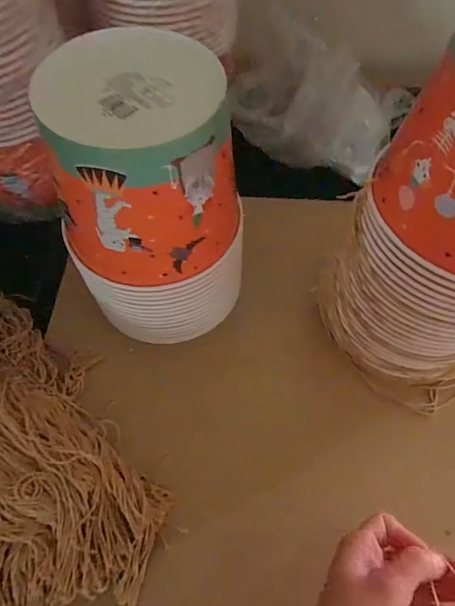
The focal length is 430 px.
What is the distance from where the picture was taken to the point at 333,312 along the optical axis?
44.0cm

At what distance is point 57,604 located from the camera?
0.331m

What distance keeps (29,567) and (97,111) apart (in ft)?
1.122

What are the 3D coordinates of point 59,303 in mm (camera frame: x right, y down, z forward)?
(-186, 1, 473)

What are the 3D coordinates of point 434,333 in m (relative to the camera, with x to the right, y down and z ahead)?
(0.171, 0.025, 0.353)

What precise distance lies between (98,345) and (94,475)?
148 millimetres

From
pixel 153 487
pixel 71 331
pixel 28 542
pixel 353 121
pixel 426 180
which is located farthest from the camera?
pixel 353 121

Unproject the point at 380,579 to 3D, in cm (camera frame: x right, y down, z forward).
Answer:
(9.3, 16.9, 26.0)

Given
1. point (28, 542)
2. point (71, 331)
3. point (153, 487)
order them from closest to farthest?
point (28, 542), point (153, 487), point (71, 331)

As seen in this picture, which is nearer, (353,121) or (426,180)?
(426,180)

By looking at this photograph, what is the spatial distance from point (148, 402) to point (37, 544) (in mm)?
158

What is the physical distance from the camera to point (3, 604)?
12.87 inches

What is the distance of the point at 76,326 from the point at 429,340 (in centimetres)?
35.4

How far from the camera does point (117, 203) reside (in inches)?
11.26

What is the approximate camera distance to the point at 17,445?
342mm

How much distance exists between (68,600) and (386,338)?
339 millimetres

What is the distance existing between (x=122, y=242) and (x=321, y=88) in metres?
0.341

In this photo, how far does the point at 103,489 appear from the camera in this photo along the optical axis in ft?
1.157

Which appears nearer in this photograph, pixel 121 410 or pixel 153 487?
pixel 153 487

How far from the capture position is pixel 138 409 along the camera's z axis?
43.7 cm

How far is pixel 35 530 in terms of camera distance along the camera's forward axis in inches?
13.05

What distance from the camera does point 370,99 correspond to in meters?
0.509
